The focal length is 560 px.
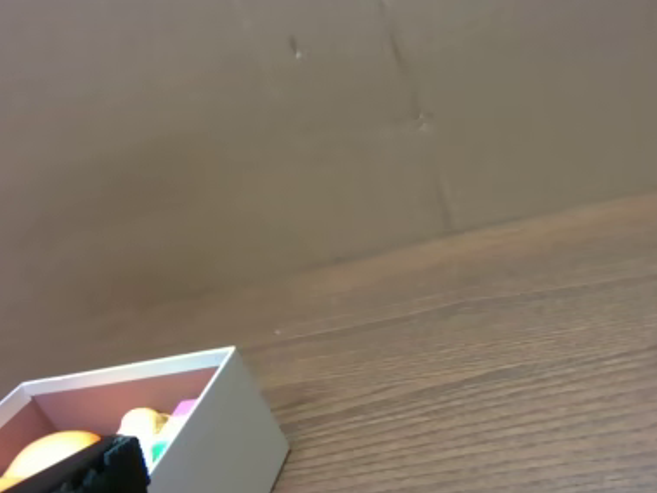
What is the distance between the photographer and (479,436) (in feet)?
1.11

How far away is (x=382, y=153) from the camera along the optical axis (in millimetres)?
606

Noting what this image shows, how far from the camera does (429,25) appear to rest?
53.3 cm

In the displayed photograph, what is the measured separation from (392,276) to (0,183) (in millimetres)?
516

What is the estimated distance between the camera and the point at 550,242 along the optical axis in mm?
524

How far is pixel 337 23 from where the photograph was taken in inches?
21.91

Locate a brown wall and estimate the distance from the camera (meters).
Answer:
(373, 92), 0.578 meters

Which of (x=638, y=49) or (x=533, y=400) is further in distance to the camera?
(x=638, y=49)

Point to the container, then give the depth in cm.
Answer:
[229,455], 33.9 cm

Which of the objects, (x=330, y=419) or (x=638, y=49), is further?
(x=638, y=49)

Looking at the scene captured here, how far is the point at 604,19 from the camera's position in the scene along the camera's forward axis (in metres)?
0.49

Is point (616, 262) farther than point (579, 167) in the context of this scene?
No

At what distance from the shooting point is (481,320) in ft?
1.48

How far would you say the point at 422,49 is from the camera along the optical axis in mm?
545

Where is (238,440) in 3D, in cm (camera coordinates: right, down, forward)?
(-5.4, 11.8, 35.0)

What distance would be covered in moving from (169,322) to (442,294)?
357mm

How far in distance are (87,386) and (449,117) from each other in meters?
0.40

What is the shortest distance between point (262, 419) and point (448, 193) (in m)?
0.34

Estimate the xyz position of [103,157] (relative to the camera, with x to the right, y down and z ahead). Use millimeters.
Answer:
(-260, -104, 702)
